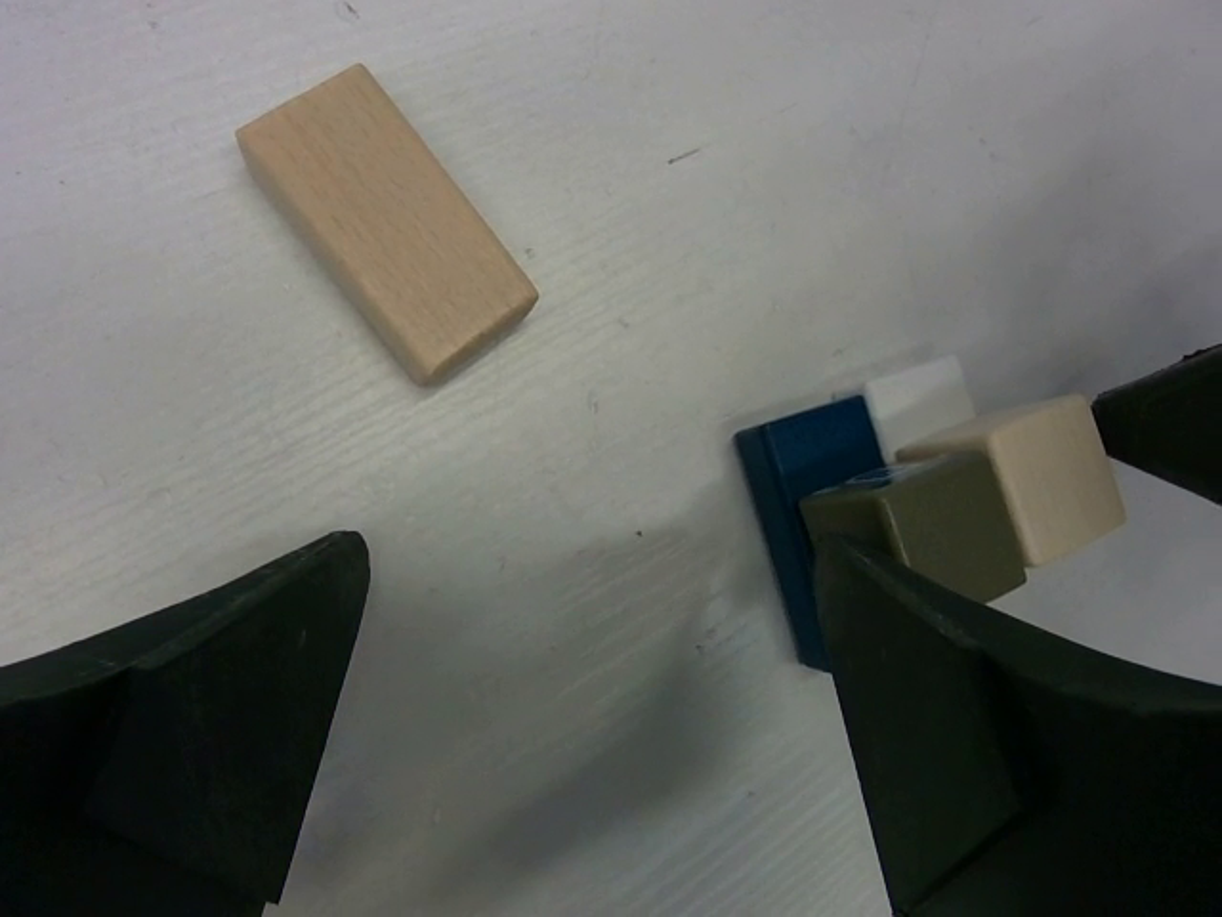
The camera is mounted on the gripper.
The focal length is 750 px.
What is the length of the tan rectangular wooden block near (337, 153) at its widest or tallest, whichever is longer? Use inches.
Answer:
2.3 in
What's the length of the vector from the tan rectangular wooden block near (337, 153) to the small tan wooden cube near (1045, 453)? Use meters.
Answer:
0.161 m
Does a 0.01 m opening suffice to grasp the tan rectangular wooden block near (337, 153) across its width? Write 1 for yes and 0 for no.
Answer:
0
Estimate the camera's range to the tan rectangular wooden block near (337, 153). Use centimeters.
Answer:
14.4 cm
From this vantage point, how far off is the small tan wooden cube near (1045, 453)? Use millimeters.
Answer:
162 mm
